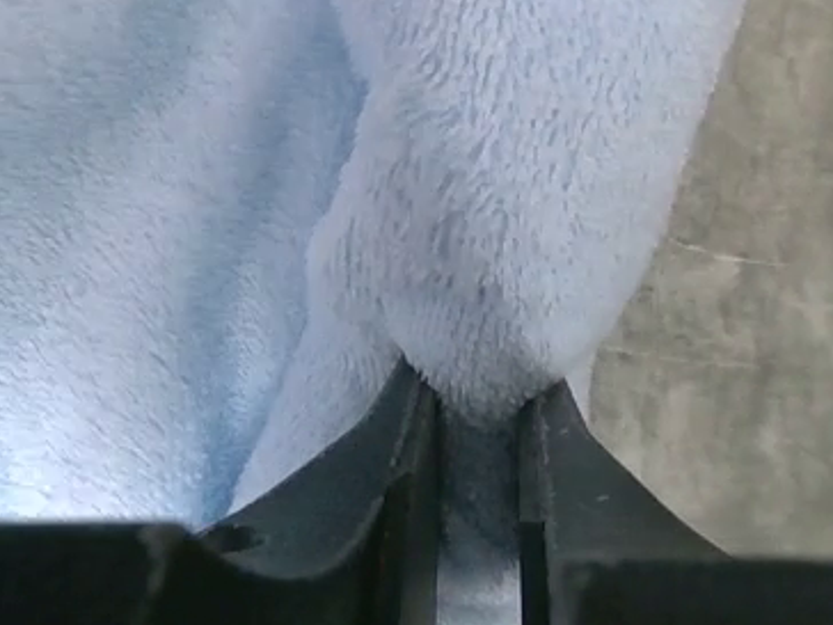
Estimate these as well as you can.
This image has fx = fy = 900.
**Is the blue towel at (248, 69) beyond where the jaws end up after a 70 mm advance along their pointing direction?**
No

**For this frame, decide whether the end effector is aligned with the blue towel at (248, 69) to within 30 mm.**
No

